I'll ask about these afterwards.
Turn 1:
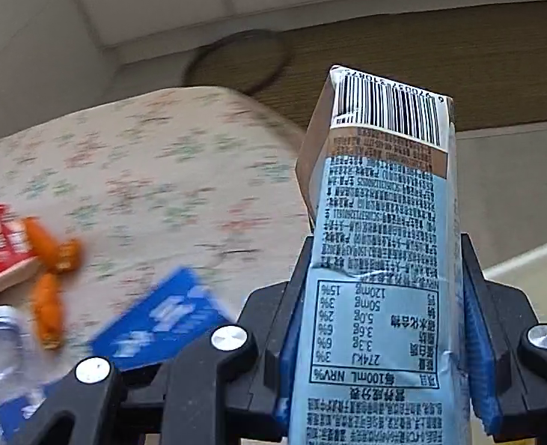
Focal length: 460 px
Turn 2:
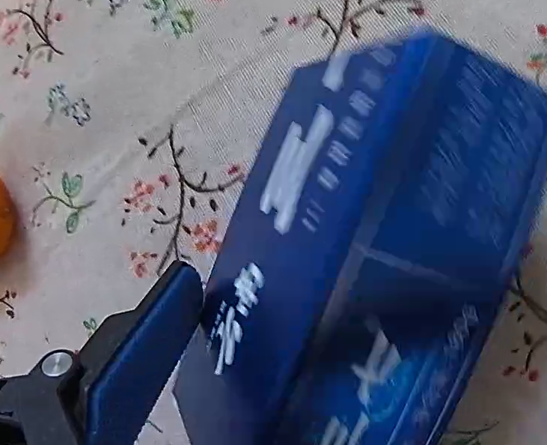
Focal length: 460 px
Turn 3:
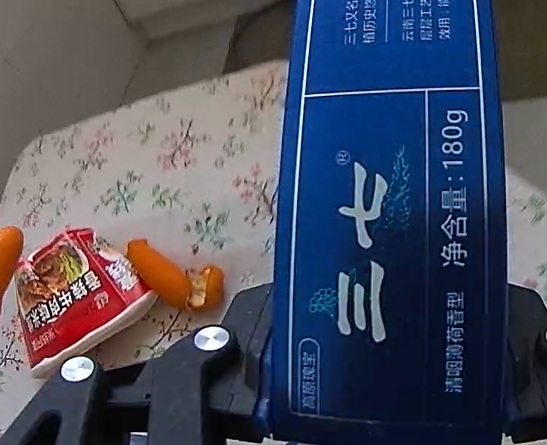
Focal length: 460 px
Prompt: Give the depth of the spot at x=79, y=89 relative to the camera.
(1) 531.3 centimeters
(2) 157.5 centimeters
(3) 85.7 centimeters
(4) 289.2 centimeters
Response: 3

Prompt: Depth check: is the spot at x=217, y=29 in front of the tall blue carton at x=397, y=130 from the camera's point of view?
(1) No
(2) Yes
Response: 1

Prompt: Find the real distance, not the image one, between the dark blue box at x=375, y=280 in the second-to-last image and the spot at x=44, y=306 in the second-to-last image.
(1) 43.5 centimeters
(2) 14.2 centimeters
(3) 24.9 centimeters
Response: 2

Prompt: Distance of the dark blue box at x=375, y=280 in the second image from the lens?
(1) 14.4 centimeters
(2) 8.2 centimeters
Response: 2

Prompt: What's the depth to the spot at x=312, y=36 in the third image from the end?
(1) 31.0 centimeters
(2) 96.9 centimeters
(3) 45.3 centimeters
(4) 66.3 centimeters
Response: 2

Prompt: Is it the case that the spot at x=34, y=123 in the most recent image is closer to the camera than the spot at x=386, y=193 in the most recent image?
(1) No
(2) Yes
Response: 1

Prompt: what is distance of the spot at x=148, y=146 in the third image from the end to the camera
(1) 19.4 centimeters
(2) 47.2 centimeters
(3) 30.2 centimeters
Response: 2

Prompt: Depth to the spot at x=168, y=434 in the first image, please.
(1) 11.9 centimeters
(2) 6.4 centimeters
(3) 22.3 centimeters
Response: 2

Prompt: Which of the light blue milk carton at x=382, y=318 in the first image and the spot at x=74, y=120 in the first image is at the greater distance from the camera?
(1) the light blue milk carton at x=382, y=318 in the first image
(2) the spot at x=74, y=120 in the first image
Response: 2

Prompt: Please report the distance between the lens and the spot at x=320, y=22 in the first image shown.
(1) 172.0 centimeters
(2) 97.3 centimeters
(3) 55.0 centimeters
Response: 2

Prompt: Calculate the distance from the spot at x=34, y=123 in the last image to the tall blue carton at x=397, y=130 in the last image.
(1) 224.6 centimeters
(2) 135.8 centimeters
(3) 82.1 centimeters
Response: 3

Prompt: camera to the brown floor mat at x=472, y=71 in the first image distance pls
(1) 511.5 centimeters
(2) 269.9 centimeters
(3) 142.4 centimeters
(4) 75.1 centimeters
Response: 4

